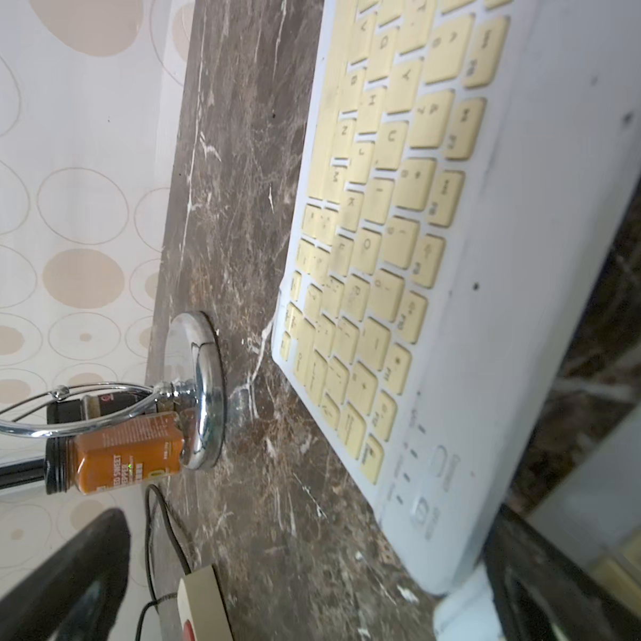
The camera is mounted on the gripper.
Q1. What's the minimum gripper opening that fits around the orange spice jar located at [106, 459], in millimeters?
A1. 48 mm

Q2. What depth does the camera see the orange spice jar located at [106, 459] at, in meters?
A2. 0.297 m

